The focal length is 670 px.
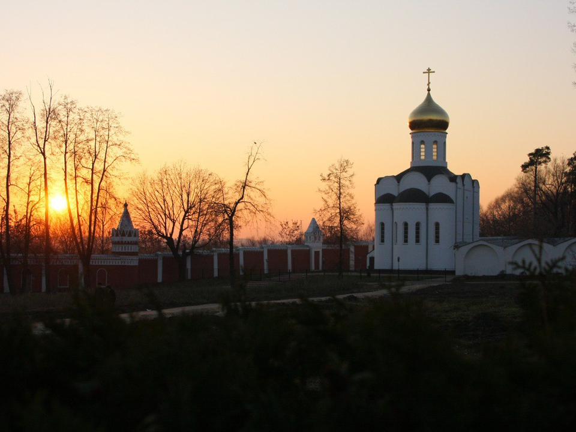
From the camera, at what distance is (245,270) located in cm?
583

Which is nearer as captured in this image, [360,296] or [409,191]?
[360,296]

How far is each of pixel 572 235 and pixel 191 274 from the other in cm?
2776

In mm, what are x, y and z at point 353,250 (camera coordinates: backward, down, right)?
(-53250, 2760, 5256)

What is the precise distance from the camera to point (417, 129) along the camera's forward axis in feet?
145

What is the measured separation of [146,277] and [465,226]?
21.5m

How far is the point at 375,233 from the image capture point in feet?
146

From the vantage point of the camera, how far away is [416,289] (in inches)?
1096

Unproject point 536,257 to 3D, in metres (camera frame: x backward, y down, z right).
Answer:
(-5.35, 0.34, 2.00)

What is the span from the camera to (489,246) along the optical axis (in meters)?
39.7

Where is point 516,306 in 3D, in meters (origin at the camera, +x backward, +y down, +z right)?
(-18.02, 2.46, 6.18)

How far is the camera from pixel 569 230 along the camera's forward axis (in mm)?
51000

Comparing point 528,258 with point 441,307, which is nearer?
point 441,307

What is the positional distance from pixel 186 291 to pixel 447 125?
24501mm

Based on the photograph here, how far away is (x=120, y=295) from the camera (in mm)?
25094

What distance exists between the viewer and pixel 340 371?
3.78m

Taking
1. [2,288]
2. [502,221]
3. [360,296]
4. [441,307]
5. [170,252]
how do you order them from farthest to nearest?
1. [502,221]
2. [170,252]
3. [2,288]
4. [360,296]
5. [441,307]

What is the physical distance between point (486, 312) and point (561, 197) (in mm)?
41935

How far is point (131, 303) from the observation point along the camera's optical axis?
5031 mm

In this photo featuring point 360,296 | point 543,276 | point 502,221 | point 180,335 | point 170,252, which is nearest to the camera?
point 180,335

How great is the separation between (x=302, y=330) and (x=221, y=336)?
103 centimetres

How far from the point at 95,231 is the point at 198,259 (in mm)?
10925

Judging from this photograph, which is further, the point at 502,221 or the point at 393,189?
the point at 502,221
